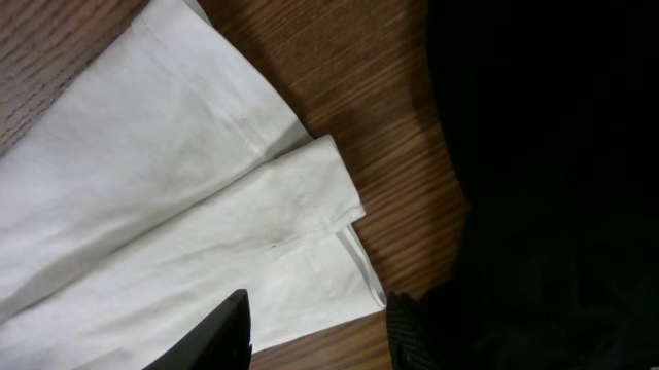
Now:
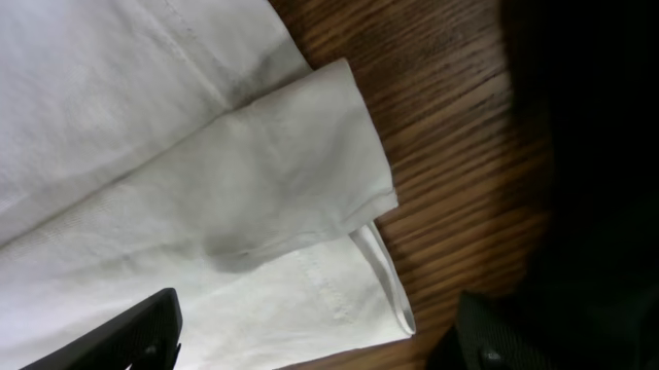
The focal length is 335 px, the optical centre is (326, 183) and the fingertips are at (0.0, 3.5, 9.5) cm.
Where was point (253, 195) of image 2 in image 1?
[279, 209]
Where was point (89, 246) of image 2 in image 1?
[176, 245]
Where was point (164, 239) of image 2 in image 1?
[221, 240]
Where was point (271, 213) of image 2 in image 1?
[289, 219]
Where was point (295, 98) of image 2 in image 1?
[303, 155]
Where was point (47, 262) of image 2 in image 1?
[151, 255]
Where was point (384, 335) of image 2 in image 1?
[364, 309]
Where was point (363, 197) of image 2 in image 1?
[343, 209]
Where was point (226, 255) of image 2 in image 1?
[260, 248]
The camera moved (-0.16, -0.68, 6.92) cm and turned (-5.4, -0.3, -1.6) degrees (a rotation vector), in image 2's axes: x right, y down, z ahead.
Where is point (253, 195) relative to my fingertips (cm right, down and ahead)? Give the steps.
In image 1: (279, 209)
Lens distortion: small
Without the rotation = (279, 209) rotated by (5.4, 0.3, 1.6) degrees = (281, 176)
Parallax in x = 281 - 253 = 28 px
Pixels from centre = 281 - 326 = -45 px
Depth = (focal length * move right - pixels from centre * move ahead) / parallax = (335 * (-0.16) - (-45) * 6.92) / 28 = (-53.6 - (-311.4)) / 28 = 257.8 / 28 = 9.2 cm
Right of the camera = (x - centre x) * depth / focal length = (253 - 326) * 9.2 / 335 = -2.0 cm
Down from the camera = (y - centre y) * depth / focal length = (195 - 183) * 9.2 / 335 = 0.3 cm
From the fingertips = (right, down, depth) - fingertips = (-2.0, 0.3, 9.2) - (0.0, 3.5, 9.5) = (-2.0, -3.2, -0.3) cm
Between the fingers? no
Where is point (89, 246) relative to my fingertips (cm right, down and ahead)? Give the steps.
In image 1: (176, 245)
Lens distortion: small
Without the rotation = (176, 245) rotated by (5.4, 0.3, 1.6) degrees = (179, 209)
Parallax in x = 179 - 89 = 90 px
Pixels from centre = 179 - 326 = -147 px
Depth = (focal length * move right - pixels from centre * move ahead) / parallax = (335 * (-0.16) - (-147) * 6.92) / 90 = (-53.6 - (-1017.24)) / 90 = 963.64 / 90 = 10.7 cm
Right of the camera = (x - centre x) * depth / focal length = (89 - 326) * 10.7 / 335 = -7.6 cm
Down from the camera = (y - centre y) * depth / focal length = (246 - 183) * 10.7 / 335 = 2.0 cm
From the fingertips = (right, down, depth) - fingertips = (-7.6, 2.0, 10.7) - (0.0, 3.5, 9.5) = (-7.6, -1.5, 1.2) cm
Between the fingers? no
